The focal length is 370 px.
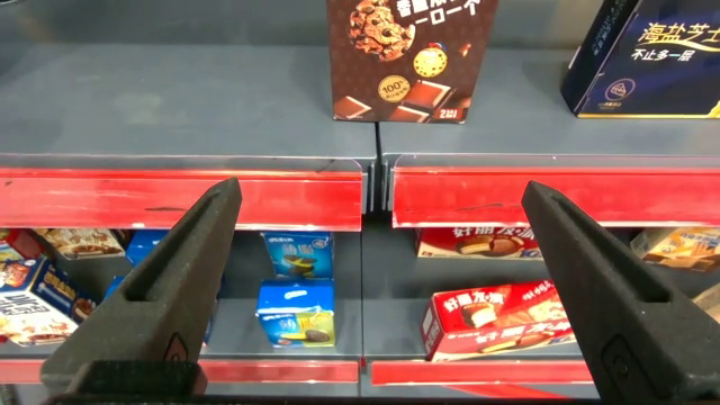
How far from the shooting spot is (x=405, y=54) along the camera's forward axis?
20.2 cm

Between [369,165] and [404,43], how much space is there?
0.070m

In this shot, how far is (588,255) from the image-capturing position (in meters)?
0.089

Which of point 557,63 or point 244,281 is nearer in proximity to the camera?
point 557,63

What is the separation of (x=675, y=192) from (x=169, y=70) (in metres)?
0.361

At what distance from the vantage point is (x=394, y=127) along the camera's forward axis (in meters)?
0.234

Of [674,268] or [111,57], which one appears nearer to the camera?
[111,57]

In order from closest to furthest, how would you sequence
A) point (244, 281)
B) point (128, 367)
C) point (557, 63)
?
point (128, 367) < point (557, 63) < point (244, 281)

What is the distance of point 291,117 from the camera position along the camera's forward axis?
9.73 inches

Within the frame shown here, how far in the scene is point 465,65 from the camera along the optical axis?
0.672ft

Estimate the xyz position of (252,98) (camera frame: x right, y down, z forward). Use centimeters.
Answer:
(-7.6, -7.4, 26.4)

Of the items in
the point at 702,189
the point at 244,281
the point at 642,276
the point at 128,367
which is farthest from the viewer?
the point at 244,281

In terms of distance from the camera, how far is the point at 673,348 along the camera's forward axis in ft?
0.218

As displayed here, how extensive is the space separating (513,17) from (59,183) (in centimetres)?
35.9

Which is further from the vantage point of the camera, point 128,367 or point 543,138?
point 543,138

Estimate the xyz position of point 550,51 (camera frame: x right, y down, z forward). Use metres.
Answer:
(0.155, -0.122, 0.296)

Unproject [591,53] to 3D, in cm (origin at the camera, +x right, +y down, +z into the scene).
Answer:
(14.4, -9.2, 22.5)

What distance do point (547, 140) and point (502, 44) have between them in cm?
12.0

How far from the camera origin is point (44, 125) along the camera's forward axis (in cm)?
24.9

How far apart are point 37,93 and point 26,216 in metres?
0.099

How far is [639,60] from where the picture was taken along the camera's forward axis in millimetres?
211

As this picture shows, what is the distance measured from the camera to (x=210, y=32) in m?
0.325

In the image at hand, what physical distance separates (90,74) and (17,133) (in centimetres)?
7.2
